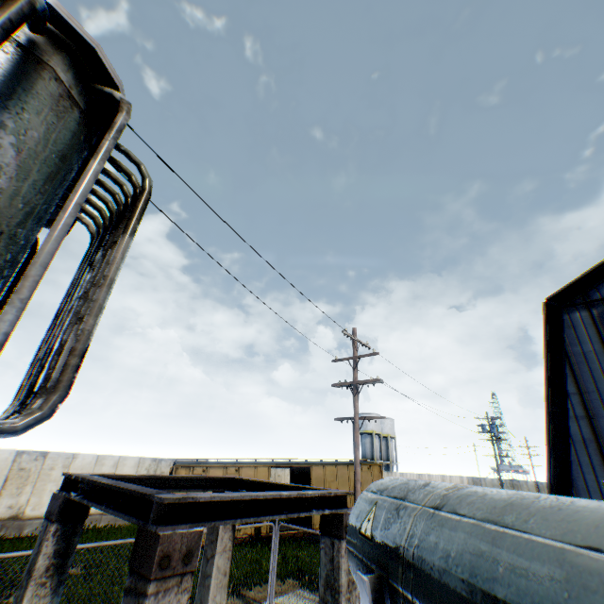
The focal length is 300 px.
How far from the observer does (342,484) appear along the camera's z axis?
18.3m

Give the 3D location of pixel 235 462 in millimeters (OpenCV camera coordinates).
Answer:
(-3728, 9016, 16922)

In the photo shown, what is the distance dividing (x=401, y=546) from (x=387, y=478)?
0.83 meters

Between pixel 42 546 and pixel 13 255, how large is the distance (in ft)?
10.3

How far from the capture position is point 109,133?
82.5 inches

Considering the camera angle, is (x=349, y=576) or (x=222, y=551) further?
(x=222, y=551)

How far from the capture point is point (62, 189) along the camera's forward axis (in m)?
2.28

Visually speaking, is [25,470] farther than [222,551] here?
Yes

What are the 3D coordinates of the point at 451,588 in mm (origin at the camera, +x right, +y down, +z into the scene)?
(531, 1016, 1071)

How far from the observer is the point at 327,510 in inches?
129

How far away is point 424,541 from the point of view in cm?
131

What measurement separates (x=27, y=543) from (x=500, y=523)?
2035 centimetres

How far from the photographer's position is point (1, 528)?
1396 centimetres

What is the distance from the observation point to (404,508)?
1601 millimetres

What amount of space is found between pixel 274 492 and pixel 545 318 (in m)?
16.1

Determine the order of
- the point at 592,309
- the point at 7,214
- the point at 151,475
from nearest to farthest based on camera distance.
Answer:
the point at 7,214
the point at 151,475
the point at 592,309

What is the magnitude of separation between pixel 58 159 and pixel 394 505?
3119mm

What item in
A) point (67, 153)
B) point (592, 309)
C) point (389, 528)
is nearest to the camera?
point (389, 528)

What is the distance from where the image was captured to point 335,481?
1827 centimetres

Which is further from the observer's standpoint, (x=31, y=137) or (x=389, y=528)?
(x=31, y=137)

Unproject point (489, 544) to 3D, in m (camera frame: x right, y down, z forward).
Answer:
(0.64, 0.82, 1.03)

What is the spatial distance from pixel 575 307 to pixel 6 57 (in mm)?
18714

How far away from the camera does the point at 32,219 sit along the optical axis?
1967 mm
